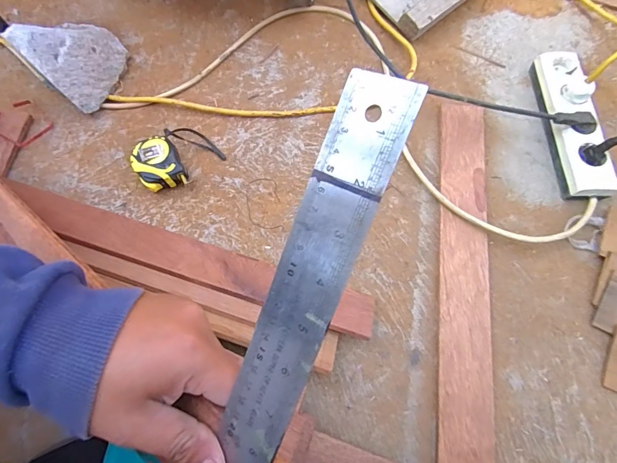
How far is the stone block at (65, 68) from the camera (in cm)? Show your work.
Endpoints: (10, 24), (102, 104)
Physical size ≈ 20.1 cm
Size in pixels = √((102 - 10)² + (104 - 24)²) = 122 px
Focal length ≈ 390 px
Depth = focal length × physical size / size in pixels = 390 × 20.1 / 122 = 64.3 cm
